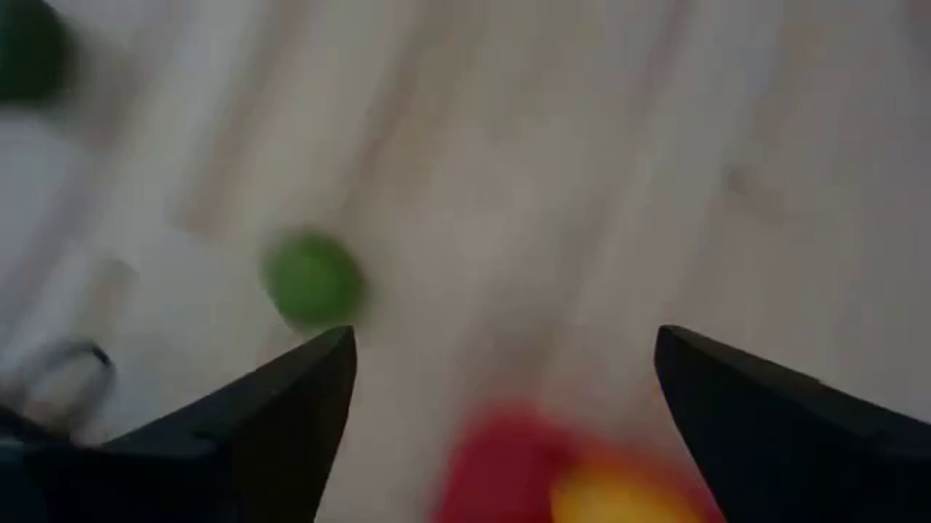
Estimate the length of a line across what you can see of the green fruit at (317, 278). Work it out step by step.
True size ≈ 4.3 cm
Edge pixels: (272, 301), (354, 260)
Size in pixels = √((354 − 272)² + (301 − 260)²) = 92 px
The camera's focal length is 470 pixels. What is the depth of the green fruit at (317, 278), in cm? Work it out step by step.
Distance from the camera = focal length × true size / size in pixels = 470 × 4.3 / 92 = 22.0 cm
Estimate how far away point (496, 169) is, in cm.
25.6
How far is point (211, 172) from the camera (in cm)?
26.3
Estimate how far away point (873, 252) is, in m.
0.244
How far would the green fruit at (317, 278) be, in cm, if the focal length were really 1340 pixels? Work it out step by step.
Distance from the camera = focal length × true size / size in pixels = 1340 × 4.3 / 92 = 62.6 cm
